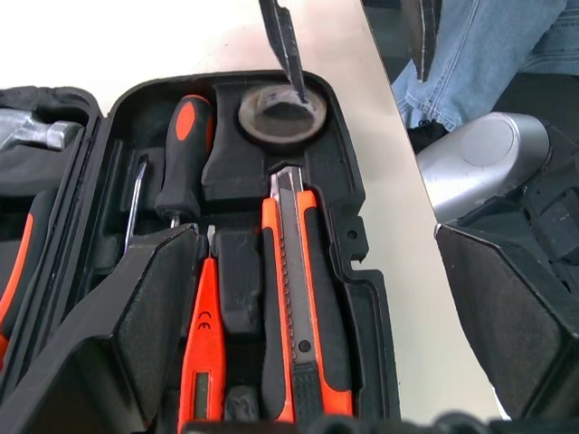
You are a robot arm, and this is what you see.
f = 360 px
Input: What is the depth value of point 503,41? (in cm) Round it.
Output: That's 65 centimeters.
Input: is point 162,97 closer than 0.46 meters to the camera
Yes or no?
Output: yes
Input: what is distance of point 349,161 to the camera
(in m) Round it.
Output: 0.19 meters or so.
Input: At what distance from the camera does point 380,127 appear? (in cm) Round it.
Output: That's 24 centimeters.
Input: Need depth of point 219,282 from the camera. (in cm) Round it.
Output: Looks like 17 centimeters.
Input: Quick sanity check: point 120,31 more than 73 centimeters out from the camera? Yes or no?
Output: no
